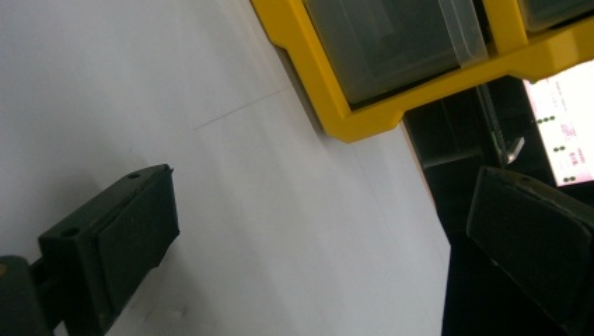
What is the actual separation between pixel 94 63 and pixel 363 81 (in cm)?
13.8

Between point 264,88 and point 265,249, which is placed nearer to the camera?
point 265,249

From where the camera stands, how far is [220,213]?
0.128 m

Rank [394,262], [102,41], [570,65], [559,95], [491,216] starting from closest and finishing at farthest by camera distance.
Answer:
1. [491,216]
2. [102,41]
3. [570,65]
4. [394,262]
5. [559,95]

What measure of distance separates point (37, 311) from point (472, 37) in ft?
0.595

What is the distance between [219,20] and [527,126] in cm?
168.1

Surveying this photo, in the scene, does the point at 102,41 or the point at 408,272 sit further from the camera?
the point at 408,272

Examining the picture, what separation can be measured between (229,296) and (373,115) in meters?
0.123

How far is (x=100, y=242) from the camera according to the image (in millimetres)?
54

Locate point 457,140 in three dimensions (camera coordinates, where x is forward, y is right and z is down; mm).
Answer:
(1478, 785, -132)

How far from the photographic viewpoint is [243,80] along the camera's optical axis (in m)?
0.161

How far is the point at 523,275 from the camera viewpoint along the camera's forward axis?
75mm

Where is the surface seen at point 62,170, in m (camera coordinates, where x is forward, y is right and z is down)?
(0.087, -0.067, 0.001)

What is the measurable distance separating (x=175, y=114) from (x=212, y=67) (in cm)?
3.5

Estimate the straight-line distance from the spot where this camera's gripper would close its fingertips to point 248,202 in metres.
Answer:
0.044

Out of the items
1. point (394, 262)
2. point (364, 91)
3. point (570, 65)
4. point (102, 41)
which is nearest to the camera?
point (102, 41)

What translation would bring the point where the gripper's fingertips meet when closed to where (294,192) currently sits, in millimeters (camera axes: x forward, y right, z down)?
(60, -10, 7)

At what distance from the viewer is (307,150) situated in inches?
7.61

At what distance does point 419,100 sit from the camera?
0.541 ft

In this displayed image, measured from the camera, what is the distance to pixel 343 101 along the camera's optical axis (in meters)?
0.192

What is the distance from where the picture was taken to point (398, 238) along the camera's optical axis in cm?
27.8

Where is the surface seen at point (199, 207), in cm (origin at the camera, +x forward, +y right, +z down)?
(12.1, -3.8, 1.6)

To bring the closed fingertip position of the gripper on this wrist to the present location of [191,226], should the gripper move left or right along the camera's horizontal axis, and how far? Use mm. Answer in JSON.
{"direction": "left", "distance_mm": 49}

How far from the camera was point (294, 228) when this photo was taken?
16.4 cm

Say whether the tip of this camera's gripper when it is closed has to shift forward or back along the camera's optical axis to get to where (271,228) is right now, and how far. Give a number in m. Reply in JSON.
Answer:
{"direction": "forward", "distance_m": 0.037}

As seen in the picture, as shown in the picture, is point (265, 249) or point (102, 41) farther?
point (265, 249)

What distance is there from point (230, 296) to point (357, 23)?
0.511 ft
